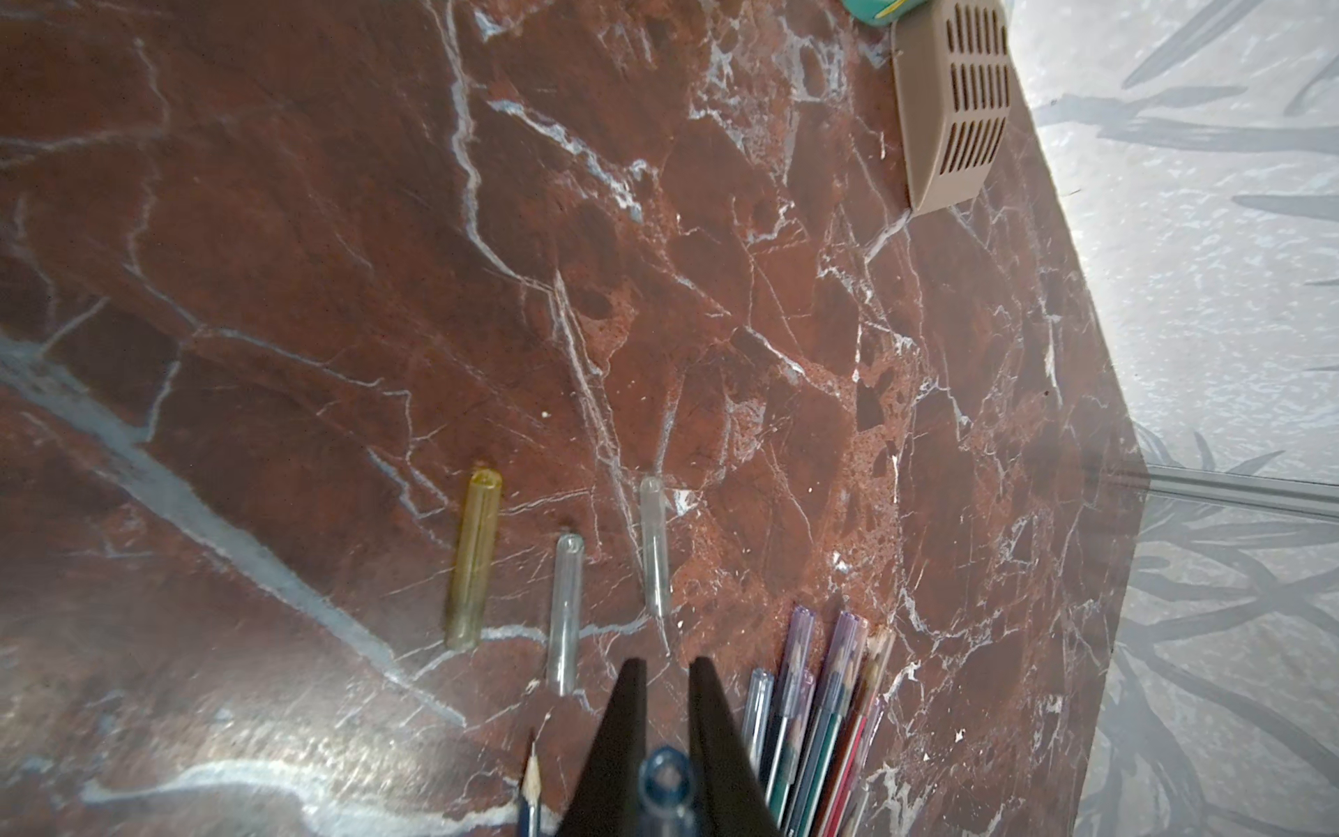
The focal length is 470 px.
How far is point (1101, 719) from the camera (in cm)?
62.4
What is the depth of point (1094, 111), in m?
0.362
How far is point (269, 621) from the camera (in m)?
0.114
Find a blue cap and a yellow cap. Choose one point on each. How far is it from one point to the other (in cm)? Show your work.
Blue cap: at (666, 786), depth ≈ 7.2 cm
Yellow cap: at (474, 558), depth ≈ 13.4 cm
Difference across the image ≈ 5.7 cm
Depth difference = 13.4 - 7.2 = 6.2 cm
Straight-line distance = √(difference across the image² + depth difference²) = √(5.7² + 6.2²) = 8.4 cm
